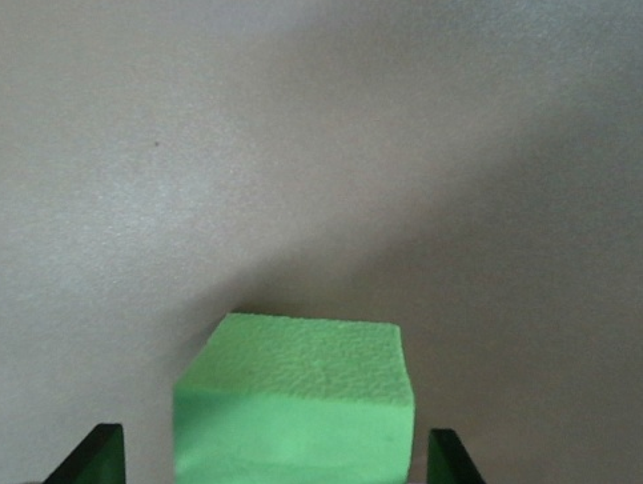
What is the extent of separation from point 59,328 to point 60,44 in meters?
0.099

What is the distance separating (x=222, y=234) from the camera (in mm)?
176

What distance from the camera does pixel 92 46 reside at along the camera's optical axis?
0.540 feet

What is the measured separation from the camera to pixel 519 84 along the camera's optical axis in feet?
0.530

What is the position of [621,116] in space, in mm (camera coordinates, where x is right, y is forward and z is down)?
(93, 162, -39)

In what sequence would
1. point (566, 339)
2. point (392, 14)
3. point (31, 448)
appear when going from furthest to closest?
point (31, 448)
point (566, 339)
point (392, 14)

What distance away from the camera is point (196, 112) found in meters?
0.168

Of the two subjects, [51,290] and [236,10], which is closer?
[236,10]

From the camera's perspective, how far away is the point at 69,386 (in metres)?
0.193

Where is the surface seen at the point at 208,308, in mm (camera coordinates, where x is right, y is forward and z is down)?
(-40, 183, 24)

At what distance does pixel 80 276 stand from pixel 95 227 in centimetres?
2.0

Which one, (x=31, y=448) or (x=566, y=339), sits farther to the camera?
(x=31, y=448)

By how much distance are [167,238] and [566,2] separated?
0.477 feet

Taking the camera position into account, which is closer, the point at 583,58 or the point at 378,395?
the point at 378,395

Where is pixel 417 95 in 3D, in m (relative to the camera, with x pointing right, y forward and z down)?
(0.030, 0.164, -0.046)

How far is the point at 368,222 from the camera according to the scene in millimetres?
173

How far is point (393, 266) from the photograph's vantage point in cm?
17.6

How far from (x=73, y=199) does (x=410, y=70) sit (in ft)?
0.395

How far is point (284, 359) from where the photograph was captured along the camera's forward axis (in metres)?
0.146

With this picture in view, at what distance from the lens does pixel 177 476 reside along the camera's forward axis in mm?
130

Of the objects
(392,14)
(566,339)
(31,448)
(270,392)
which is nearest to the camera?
(270,392)

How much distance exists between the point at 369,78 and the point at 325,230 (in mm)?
50

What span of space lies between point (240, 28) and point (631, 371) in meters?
0.175
